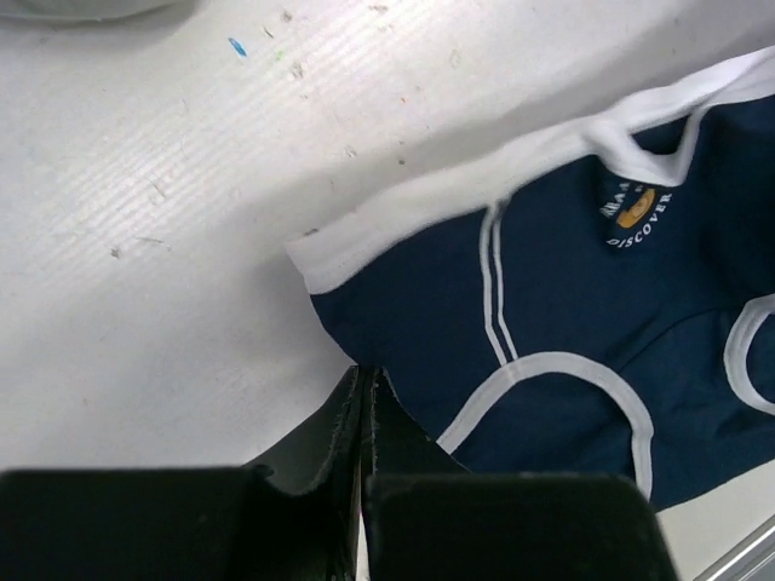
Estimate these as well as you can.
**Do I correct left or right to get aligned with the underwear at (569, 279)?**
right

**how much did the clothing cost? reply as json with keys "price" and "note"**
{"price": null, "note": "can't tell the price from the photo"}

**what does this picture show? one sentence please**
a dark gripper is at the edge of a navy garment with white trim, which looks like underwear, lying on a scuffed whitish surface.

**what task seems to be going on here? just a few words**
picking up or handling clothing

